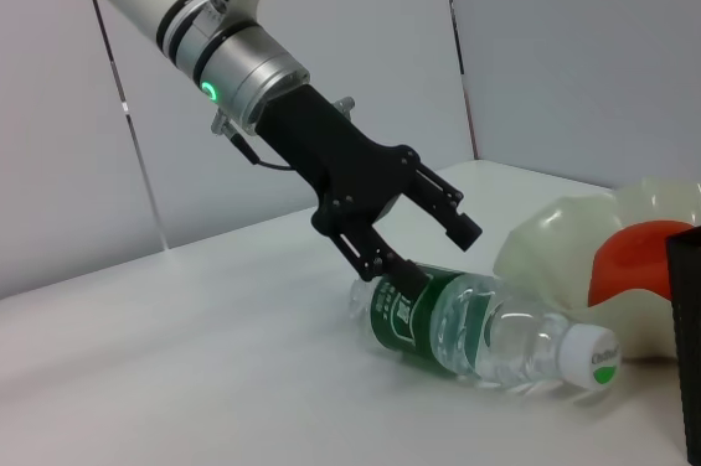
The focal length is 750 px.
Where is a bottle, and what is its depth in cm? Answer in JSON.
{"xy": [490, 331], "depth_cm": 41.2}
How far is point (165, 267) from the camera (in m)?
0.78
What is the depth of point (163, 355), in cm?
57.0
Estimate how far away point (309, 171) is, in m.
0.43
